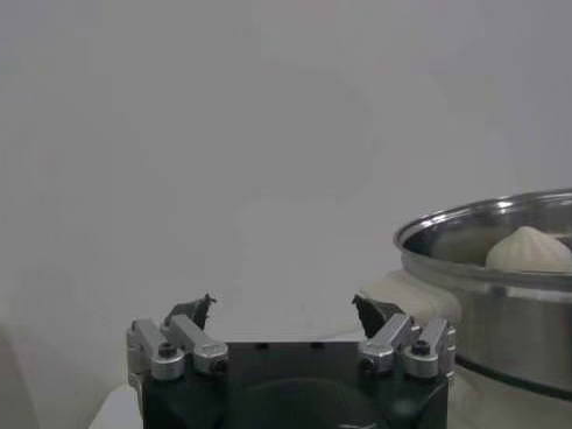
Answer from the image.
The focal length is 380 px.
Operator: At what distance from the camera does point [175, 108] appear?
(a) 61.0 centimeters
(b) 128.6 centimeters
Robot: a
Operator: What's the camera depth reading for the baozi located at [530, 251]?
(a) 22.1 centimeters
(b) 37.6 centimeters
Robot: b
Operator: Tell me the distance from the viewpoint to point [514, 84].
(a) 68.0 centimeters
(b) 106.3 centimeters
Robot: a
Operator: Straight-line distance, point [175, 108] to the baozi located at [530, 251]?
(a) 29.6 centimeters
(b) 51.6 centimeters
(c) 9.8 centimeters
(d) 17.0 centimeters
Robot: b
Operator: Determine the distance from point [514, 84] to point [49, 350].
(a) 332.9 centimeters
(b) 142.3 centimeters
(c) 217.6 centimeters
(d) 93.0 centimeters
Robot: d
Operator: Estimate the distance from the camera to point [522, 220].
(a) 85.9 centimeters
(b) 60.7 centimeters
(c) 42.9 centimeters
Robot: c
